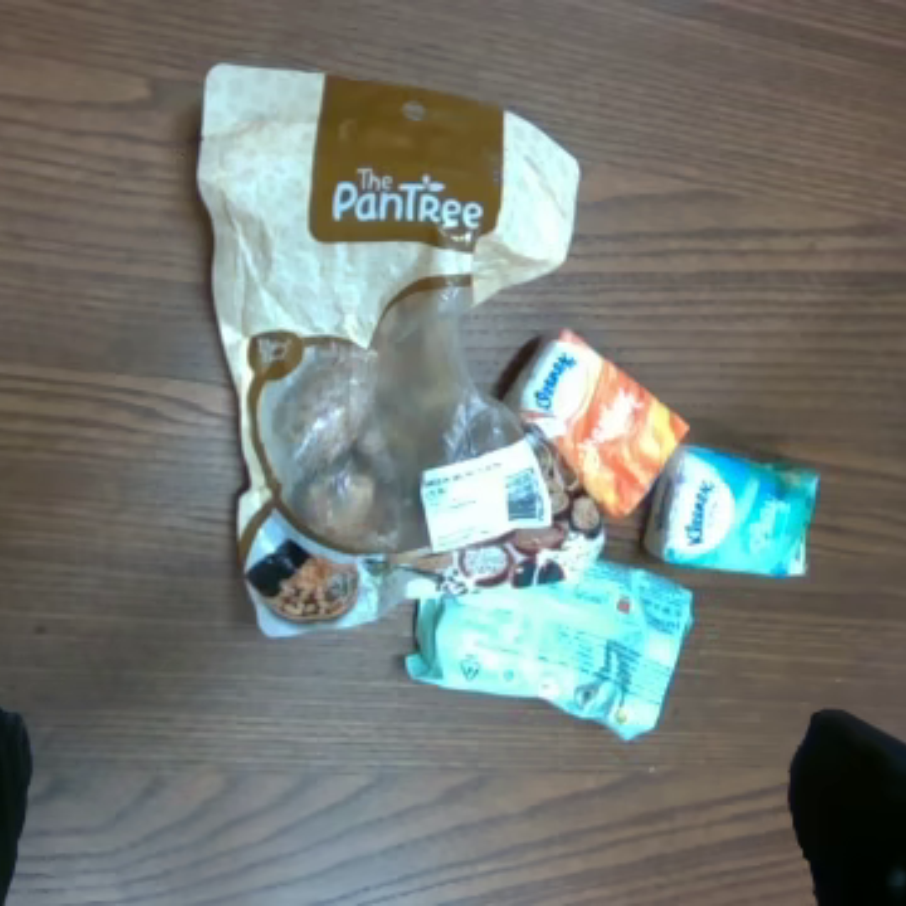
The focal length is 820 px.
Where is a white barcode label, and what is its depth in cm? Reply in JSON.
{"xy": [484, 494], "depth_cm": 30.9}
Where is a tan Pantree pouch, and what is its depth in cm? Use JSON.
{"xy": [388, 192], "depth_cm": 28.7}
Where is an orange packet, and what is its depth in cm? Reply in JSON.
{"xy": [612, 429], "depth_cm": 35.1}
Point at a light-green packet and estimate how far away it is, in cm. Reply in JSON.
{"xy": [575, 643], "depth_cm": 34.5}
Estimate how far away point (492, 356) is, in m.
0.368
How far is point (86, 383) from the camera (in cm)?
32.5
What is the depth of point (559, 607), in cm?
34.4
